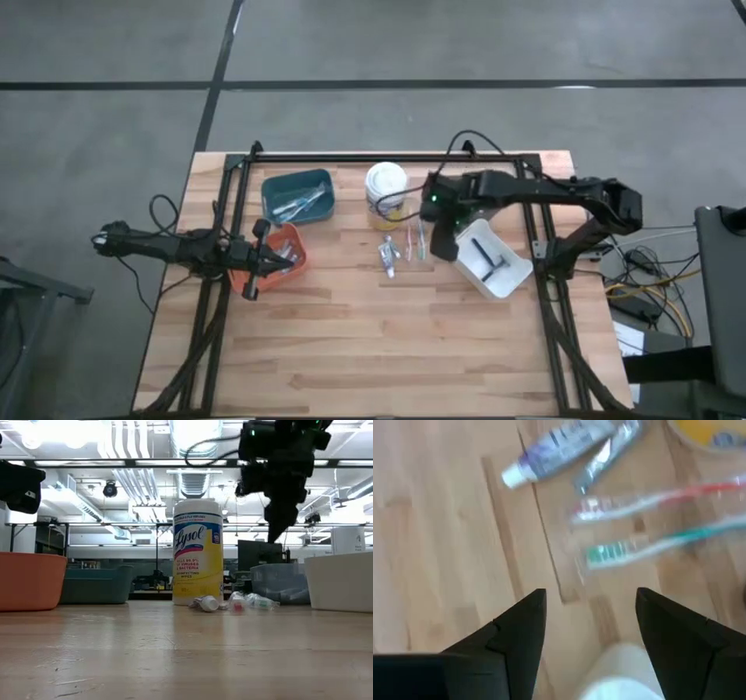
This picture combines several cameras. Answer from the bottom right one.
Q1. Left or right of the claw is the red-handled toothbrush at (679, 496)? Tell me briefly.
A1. Right!

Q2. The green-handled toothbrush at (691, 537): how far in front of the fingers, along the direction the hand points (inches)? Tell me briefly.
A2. Roughly 3.9 inches.

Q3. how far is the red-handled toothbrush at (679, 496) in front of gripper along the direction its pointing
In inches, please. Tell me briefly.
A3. Approximately 4.5 inches.

